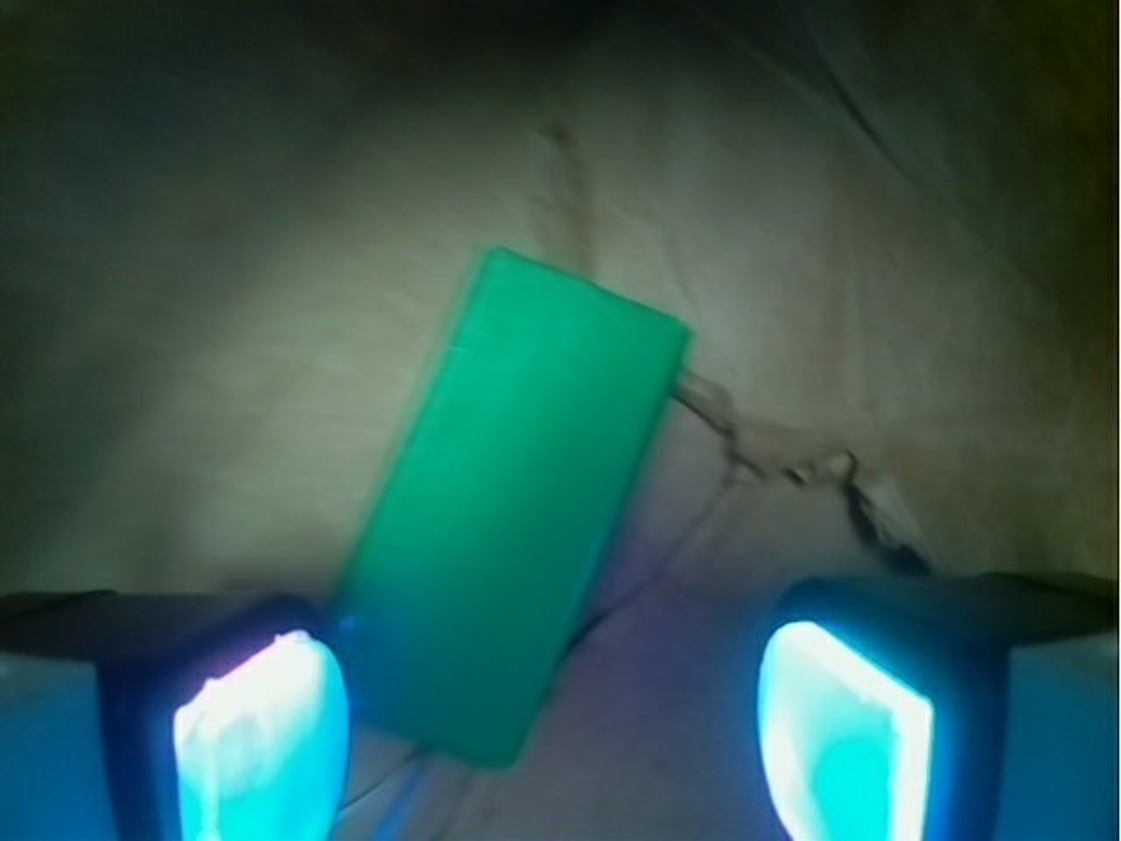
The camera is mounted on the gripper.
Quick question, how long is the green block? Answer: 6.3 centimetres.
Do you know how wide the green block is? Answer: 2.9 centimetres.
